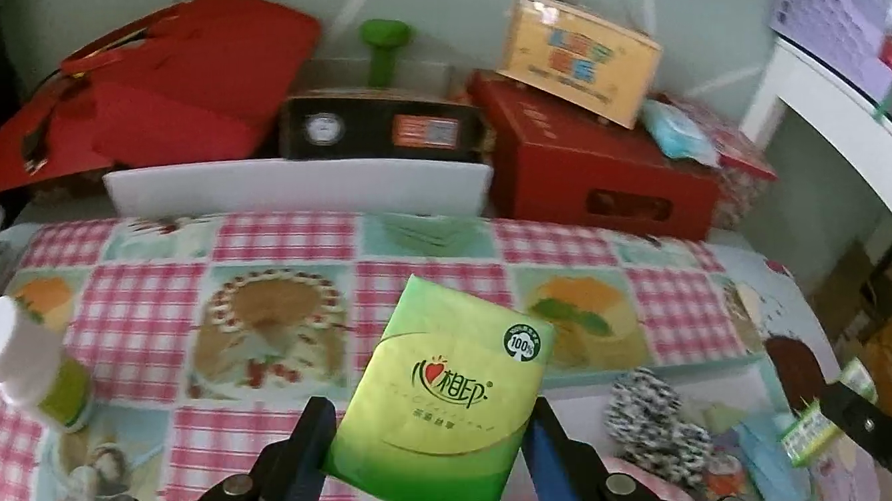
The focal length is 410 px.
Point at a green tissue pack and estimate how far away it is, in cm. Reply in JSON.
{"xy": [431, 428], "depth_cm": 10.1}
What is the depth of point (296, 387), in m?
0.254
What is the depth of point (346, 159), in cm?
35.8
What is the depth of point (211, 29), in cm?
35.8
